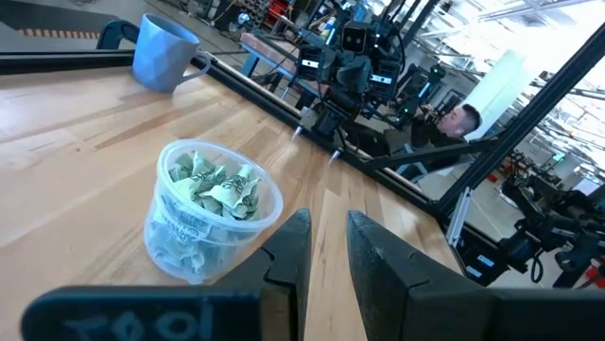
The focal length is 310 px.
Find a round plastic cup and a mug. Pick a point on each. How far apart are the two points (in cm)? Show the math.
Round plastic cup: pixel (187, 232), depth ≈ 21.0 cm
Mug: pixel (166, 43), depth ≈ 46.9 cm
Gap in the image plane ≈ 27.5 cm
Depth gap = 46.9 - 21.0 = 25.9 cm
Straight-line distance = √(gap in the image plane² + depth gap²) = √(27.5² + 25.9²) = 37.8 cm
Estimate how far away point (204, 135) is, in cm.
47.9
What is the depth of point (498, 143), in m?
0.727
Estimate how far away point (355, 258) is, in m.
0.095
